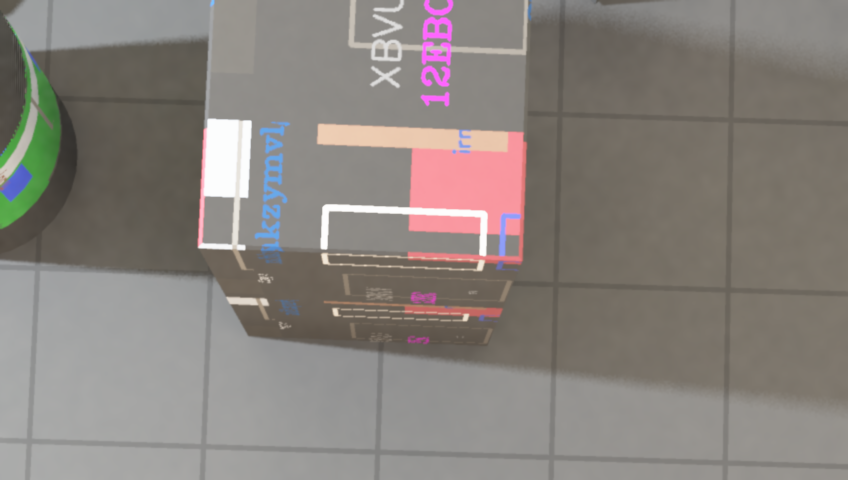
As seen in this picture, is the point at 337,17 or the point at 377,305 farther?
the point at 377,305

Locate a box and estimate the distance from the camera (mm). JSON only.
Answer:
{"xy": [366, 165], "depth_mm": 590}

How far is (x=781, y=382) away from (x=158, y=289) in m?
0.18

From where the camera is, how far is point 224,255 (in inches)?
23.63

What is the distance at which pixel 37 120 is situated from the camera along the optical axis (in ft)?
2.34

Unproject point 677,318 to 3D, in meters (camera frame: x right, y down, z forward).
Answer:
(0.074, 0.023, 0.800)

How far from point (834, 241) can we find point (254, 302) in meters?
0.19

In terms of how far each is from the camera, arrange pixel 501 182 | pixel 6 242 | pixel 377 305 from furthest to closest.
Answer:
pixel 6 242 → pixel 377 305 → pixel 501 182

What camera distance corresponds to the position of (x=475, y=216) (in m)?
0.59

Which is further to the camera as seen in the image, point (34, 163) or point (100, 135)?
point (100, 135)

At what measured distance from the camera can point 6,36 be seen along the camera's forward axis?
0.67 m

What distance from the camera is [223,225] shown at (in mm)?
588

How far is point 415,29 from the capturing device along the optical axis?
59.4 centimetres

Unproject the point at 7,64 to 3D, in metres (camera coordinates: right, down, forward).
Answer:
(-0.101, -0.043, 0.664)

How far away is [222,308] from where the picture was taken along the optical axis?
0.80 metres

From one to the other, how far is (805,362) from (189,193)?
0.19 meters

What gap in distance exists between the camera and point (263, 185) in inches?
23.19

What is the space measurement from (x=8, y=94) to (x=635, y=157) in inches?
8.48
